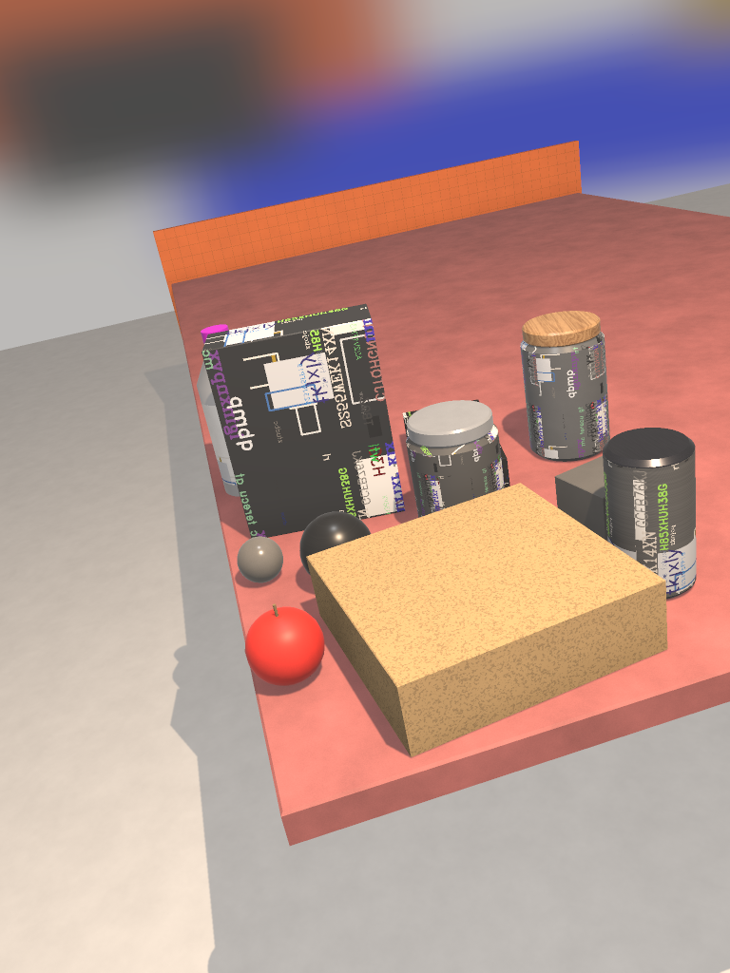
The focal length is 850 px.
Nearer to camera: the can at pixel column 653, row 502, or the ball at pixel column 259, row 560?
A. the ball
B. the can
Answer: B.
the spot at column 717, row 497 vs the box at pixel column 484, row 612, which is further away
A. the spot at column 717, row 497
B. the box at pixel column 484, row 612
Answer: A.
The spot at column 79, row 783 or the spot at column 34, row 675: which one is farther away from the camera?
A. the spot at column 79, row 783
B. the spot at column 34, row 675
Answer: B.
Which would the camera see as farther away: the spot at column 402, row 656 or the spot at column 78, row 484?
A. the spot at column 402, row 656
B. the spot at column 78, row 484
Answer: B.
